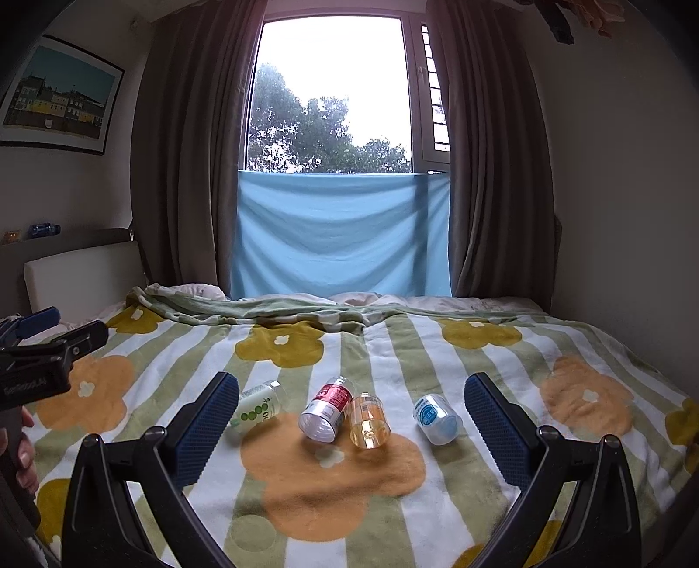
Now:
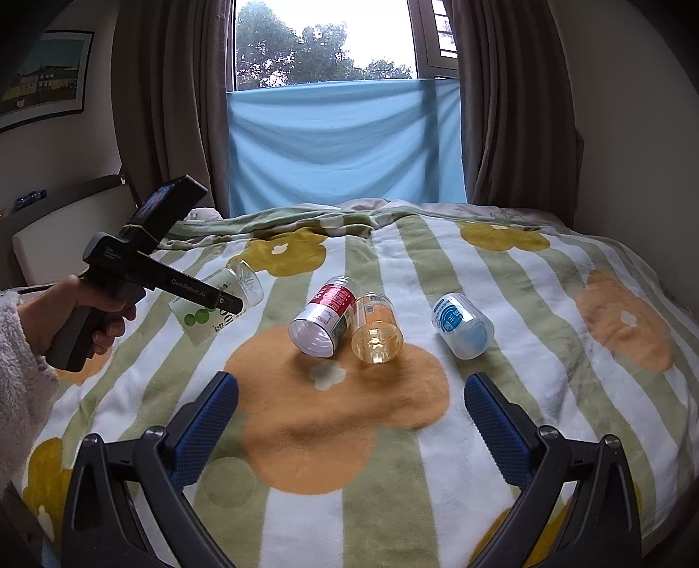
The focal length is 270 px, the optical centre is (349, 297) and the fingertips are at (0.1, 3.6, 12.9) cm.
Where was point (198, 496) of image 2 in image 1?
[227, 542]
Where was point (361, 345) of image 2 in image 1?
[357, 434]
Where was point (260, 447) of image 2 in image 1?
[278, 508]
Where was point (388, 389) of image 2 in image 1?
[378, 468]
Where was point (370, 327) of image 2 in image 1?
[364, 421]
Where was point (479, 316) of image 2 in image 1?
[451, 413]
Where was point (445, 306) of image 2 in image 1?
[424, 405]
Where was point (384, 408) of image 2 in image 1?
[375, 481]
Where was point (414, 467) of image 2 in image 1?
[398, 522]
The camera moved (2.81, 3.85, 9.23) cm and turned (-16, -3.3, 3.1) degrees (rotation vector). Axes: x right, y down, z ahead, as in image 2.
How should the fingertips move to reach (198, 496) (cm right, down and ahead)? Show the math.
Same point in image 1: (227, 542)
Lens distortion: too large to triangulate
Estimated depth ~ 16.9 cm
Right of the camera ~ -14.1 cm
Down from the camera ~ 18.5 cm
Offset = (right, down, depth) - fingertips = (-14.1, 18.5, 16.9) - (0.1, 3.6, 12.9) = (-14.2, 14.9, 4.0) cm
Would the fingertips close on that exact spot? no
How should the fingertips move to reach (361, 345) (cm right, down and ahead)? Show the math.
Same point in image 1: (357, 434)
Lens distortion: too large to triangulate
Estimated depth ~ 30.0 cm
Right of the camera = (x - centre x) * depth / focal length = (361 - 349) * 30.0 / 270 = 1.3 cm
Down from the camera = (y - centre y) * depth / focal length = (345 - 297) * 30.0 / 270 = 5.3 cm
Offset = (right, down, depth) - fingertips = (1.3, 5.3, 30.0) - (0.1, 3.6, 12.9) = (1.2, 1.7, 17.1) cm
Would the fingertips close on that exact spot? no
